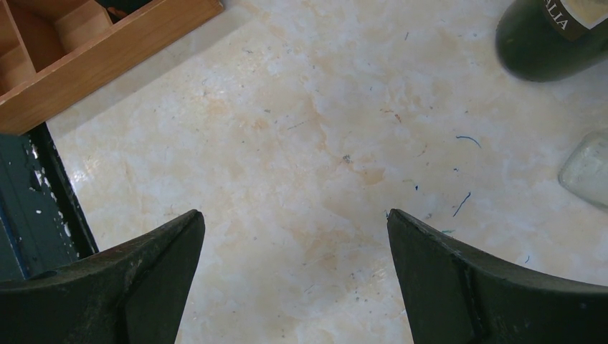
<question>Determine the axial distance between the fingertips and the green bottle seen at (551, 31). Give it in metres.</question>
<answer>0.11 m.</answer>
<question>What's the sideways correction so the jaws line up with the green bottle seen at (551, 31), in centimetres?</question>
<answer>16 cm right.</answer>
